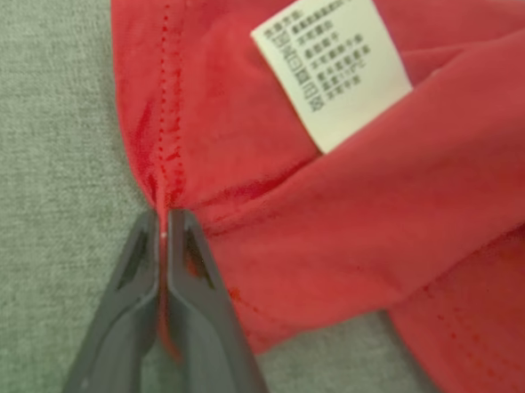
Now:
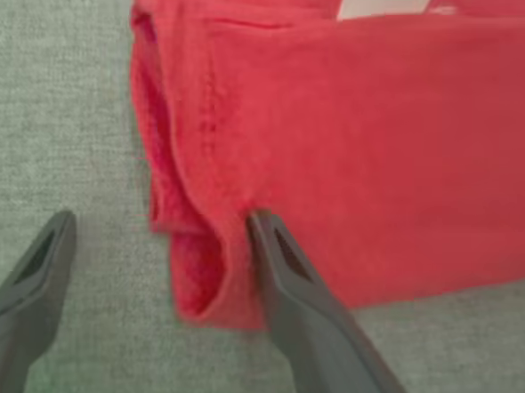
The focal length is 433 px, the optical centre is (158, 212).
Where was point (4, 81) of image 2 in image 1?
out of view
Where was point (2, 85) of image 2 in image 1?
out of view
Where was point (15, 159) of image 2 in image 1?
out of view
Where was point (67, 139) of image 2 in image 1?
out of view
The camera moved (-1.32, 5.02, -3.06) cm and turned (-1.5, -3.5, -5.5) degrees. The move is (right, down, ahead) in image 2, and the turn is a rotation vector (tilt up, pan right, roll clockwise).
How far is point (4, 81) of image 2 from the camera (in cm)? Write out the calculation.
Match in image 1: out of view, so can't triangulate
Depth ≈ 12.0 cm
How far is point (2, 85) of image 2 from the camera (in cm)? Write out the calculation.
Match in image 1: out of view, so can't triangulate
Depth ≈ 11.9 cm
